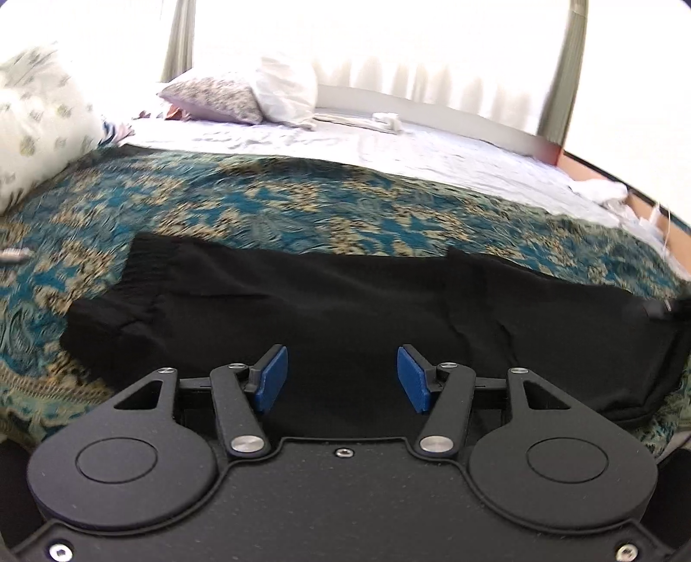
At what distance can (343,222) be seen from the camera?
433mm

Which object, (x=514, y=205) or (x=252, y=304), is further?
(x=514, y=205)

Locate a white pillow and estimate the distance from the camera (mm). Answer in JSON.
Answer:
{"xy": [290, 89], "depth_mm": 1010}

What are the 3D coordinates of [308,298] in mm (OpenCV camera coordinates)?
(-30, 22, 266)

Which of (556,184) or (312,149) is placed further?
(556,184)

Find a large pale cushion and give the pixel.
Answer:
(39, 126)

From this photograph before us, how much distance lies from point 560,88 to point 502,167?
100.6 centimetres

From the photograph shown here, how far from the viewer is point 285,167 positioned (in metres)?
0.569

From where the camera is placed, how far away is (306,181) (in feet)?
1.776

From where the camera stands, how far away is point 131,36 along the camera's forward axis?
1.078 meters

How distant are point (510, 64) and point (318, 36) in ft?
3.623

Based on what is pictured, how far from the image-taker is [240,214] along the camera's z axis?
0.412m

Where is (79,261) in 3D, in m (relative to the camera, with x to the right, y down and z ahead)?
(-0.304, -0.011, 0.276)

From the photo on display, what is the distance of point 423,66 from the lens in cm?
145.9

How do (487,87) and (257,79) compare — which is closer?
(257,79)

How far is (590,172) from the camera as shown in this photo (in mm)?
1237

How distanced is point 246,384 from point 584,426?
0.097 m

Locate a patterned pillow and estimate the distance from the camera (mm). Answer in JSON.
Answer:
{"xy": [212, 97], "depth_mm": 976}

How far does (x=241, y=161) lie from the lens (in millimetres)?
556

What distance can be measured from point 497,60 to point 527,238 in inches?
60.75
